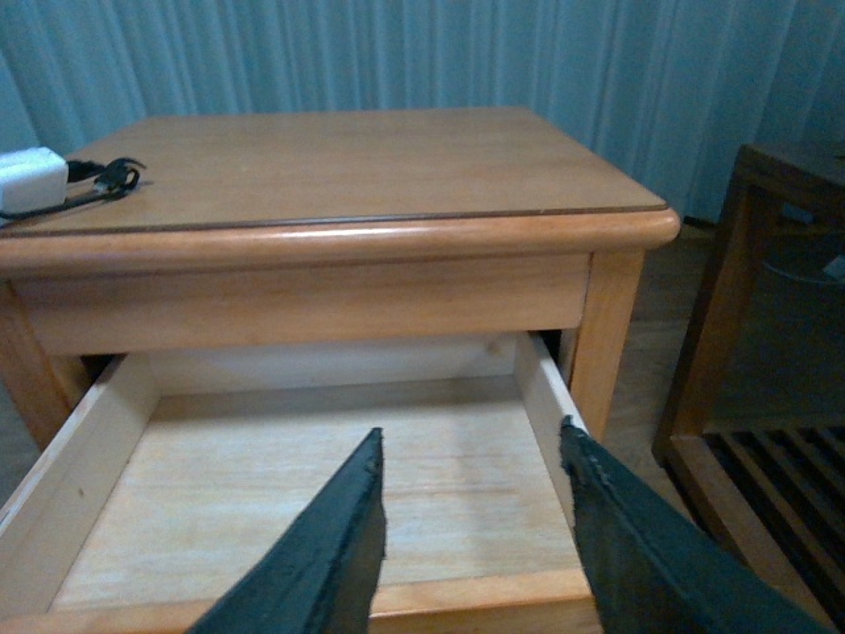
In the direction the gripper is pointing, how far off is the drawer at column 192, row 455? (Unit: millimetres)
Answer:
239 mm
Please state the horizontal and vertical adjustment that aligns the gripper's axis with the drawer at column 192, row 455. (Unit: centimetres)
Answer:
left: 20 cm / down: 24 cm
